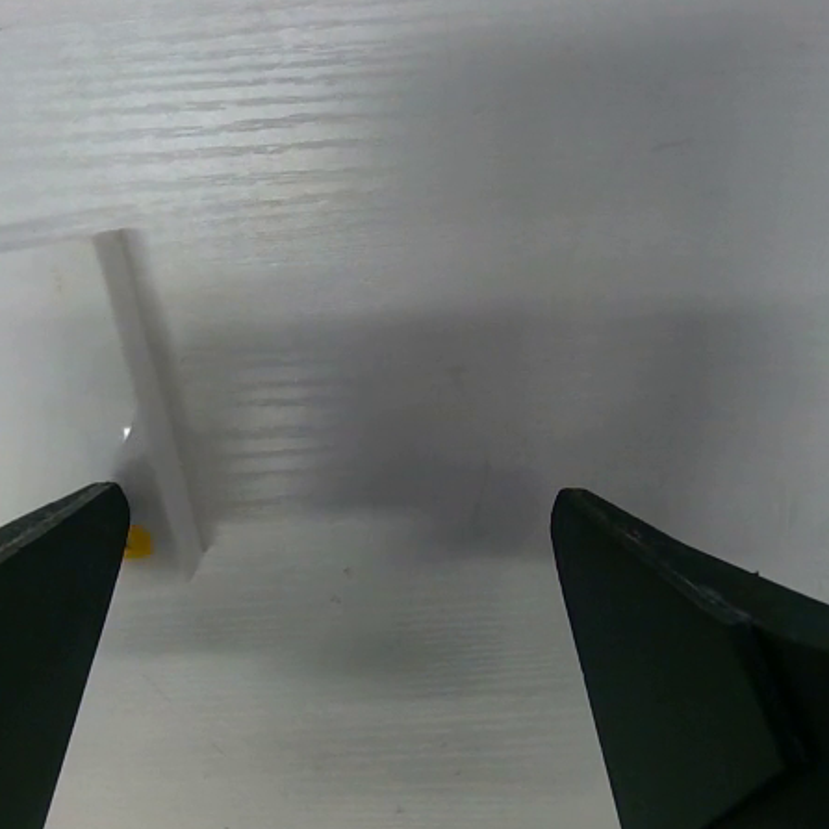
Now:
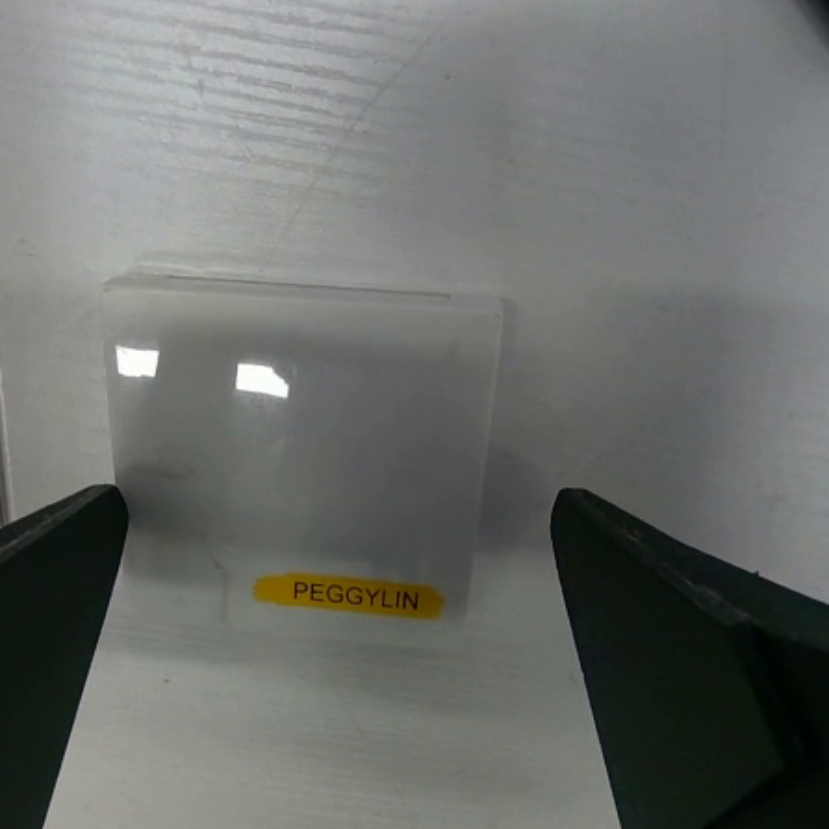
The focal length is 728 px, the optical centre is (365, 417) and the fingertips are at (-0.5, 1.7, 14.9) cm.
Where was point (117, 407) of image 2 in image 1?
out of view
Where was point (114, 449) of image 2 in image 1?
out of view
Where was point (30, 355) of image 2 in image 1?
out of view
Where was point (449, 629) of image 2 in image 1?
[169, 568]
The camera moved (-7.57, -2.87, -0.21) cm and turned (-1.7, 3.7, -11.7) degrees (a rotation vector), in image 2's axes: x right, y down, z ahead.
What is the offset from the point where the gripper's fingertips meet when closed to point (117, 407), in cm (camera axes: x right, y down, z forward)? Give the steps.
Match in image 1: out of view, so can't triangulate
Depth ~ 14.6 cm
Right of the camera = (x - centre x) * depth / focal length = (117 - 365) * 14.6 / 728 = -5.0 cm
Down from the camera = (y - centre y) * depth / focal length = (407 - 417) * 14.6 / 728 = -0.2 cm
From the fingertips = (right, down, depth) - fingertips = (-5.0, -0.2, 14.6) - (-0.5, 1.7, 14.9) = (-4.5, -1.9, -0.3) cm
If I closed now, would that point be between the fingertips? maybe
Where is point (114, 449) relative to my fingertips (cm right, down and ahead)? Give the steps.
Match in image 1: out of view, so can't triangulate
Depth ~ 15.0 cm
Right of the camera = (x - centre x) * depth / focal length = (114 - 365) * 15.0 / 728 = -5.2 cm
Down from the camera = (y - centre y) * depth / focal length = (449 - 417) * 15.0 / 728 = 0.7 cm
From the fingertips = (right, down, depth) - fingertips = (-5.2, 0.7, 15.0) - (-0.5, 1.7, 14.9) = (-4.7, -1.0, 0.1) cm
If I closed now, would that point be between the fingertips? maybe
